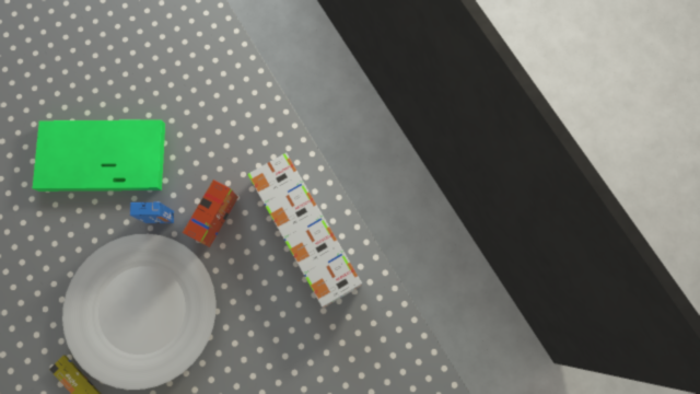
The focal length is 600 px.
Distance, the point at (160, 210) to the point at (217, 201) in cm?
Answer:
9 cm
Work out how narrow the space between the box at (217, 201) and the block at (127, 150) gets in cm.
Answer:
9 cm
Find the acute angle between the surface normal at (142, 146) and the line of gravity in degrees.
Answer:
0°
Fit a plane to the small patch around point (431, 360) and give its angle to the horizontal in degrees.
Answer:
0°
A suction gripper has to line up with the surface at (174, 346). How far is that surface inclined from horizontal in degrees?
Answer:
16°
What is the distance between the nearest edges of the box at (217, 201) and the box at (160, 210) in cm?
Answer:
4 cm
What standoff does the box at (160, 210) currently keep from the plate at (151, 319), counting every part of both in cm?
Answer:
2 cm
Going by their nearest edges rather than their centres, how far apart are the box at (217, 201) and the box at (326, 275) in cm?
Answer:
3 cm
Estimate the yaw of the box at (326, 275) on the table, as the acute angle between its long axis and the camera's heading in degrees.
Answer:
30°
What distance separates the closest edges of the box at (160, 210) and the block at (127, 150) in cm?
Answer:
4 cm
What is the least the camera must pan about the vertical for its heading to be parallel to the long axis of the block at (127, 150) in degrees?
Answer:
89°
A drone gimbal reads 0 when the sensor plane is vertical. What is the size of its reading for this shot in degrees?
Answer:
78°
